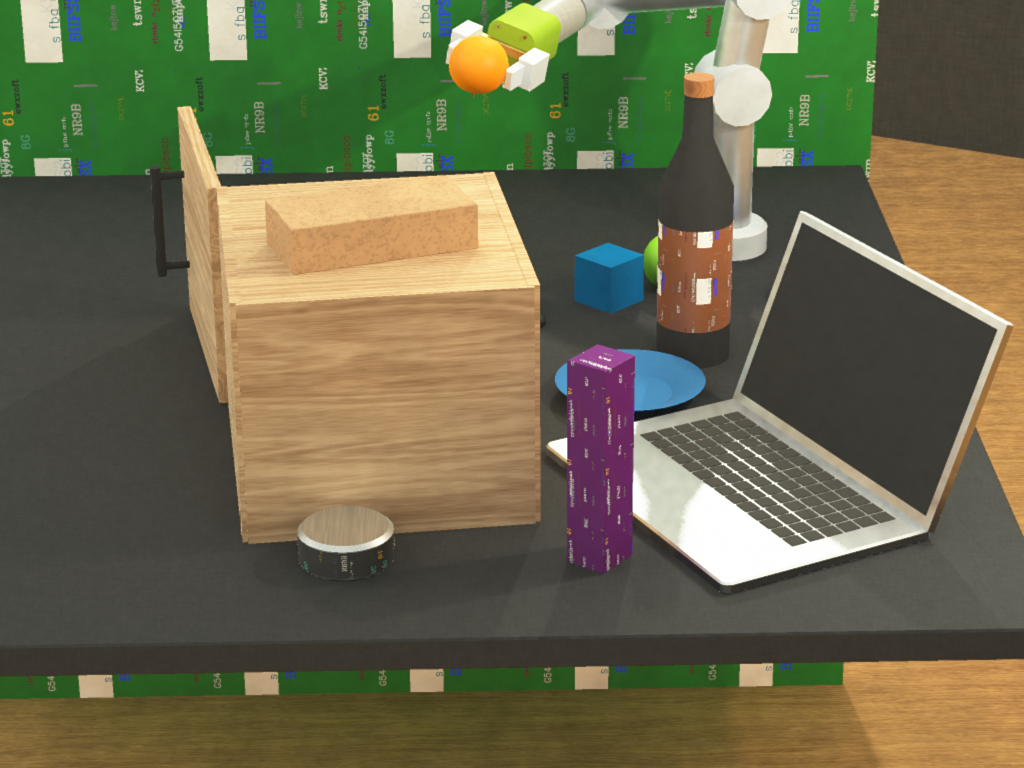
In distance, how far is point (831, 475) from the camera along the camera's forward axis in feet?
7.96

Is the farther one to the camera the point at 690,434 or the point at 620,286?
the point at 620,286

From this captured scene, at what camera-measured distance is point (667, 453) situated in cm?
247.0

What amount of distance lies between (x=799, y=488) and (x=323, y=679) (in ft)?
4.24

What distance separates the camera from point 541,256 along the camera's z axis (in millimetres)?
2976

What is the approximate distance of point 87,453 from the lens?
250.8 cm

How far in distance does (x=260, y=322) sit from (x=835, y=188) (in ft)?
3.70

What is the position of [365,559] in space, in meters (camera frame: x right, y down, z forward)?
(-0.127, 0.152, 2.260)

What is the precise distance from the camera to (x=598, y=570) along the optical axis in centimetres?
228.0

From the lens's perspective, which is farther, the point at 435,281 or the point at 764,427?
the point at 764,427

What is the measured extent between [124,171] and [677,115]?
69.0 centimetres

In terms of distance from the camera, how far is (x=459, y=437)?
2322 mm

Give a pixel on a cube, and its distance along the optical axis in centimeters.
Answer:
(609, 277), 280.4 centimeters

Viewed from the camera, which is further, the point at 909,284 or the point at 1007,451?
the point at 1007,451

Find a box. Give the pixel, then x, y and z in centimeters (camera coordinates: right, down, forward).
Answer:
(600, 457), at (7.6, 6.3, 223.4)

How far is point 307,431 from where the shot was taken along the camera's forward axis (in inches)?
90.49

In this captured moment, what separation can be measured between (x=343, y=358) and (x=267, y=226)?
166 millimetres

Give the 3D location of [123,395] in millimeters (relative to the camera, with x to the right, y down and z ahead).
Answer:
(-393, 12, 2631)

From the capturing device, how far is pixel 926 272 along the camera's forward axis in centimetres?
495.0
